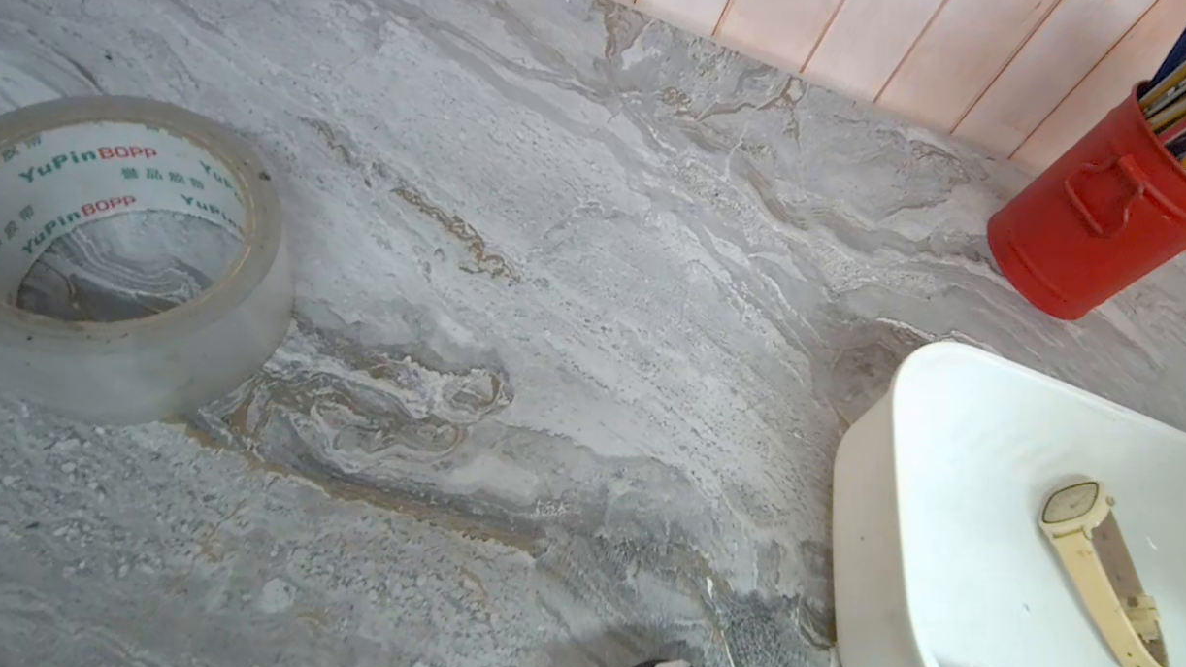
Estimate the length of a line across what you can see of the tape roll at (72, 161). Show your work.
Actual size: about 10.4 cm
Edge pixels: (67, 99), (126, 422)
Size in pixels = sqrt((126 - 67)^2 + (422 - 99)^2) = 328 px
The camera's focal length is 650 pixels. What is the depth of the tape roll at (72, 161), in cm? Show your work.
Depth = focal length * actual size / size in pixels = 650 * 10.4 / 328 = 20.6 cm
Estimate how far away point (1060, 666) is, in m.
0.306
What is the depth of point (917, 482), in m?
0.326
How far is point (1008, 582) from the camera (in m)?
0.317
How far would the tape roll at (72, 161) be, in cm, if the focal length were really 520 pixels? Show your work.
Depth = focal length * actual size / size in pixels = 520 * 10.4 / 328 = 16.5 cm
